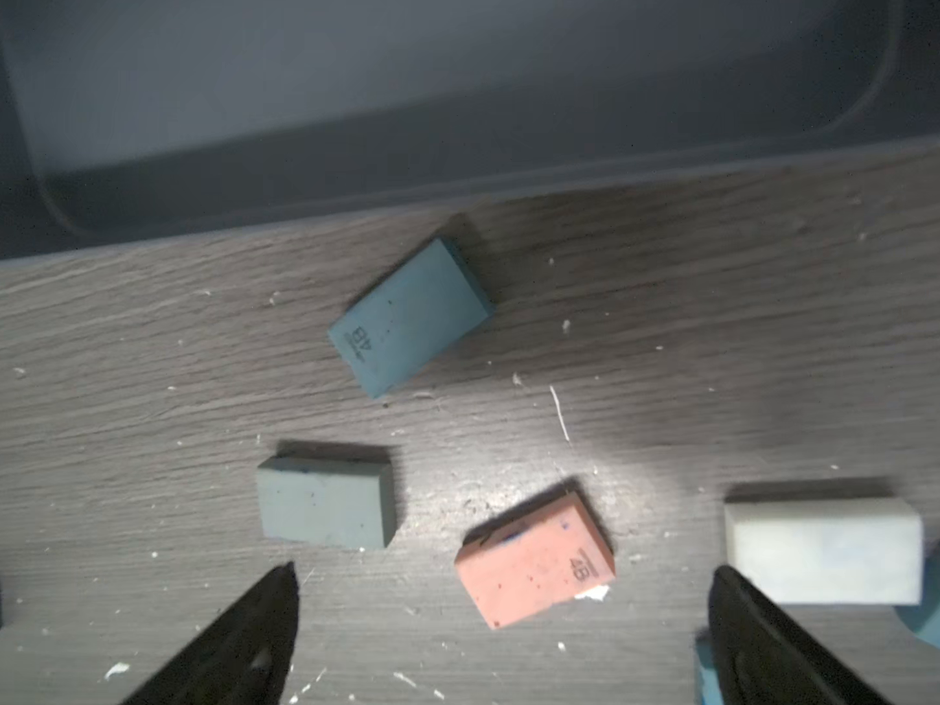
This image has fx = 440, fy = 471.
**Going to the grey eraser at column 327, row 503 after the white eraser at column 819, row 552, would the gripper head left or right?**
left

**A pointer held at the grey eraser at column 327, row 503 should indicate the white eraser at column 819, row 552. Which way in the image does it aim horizontally, right or left?**
right

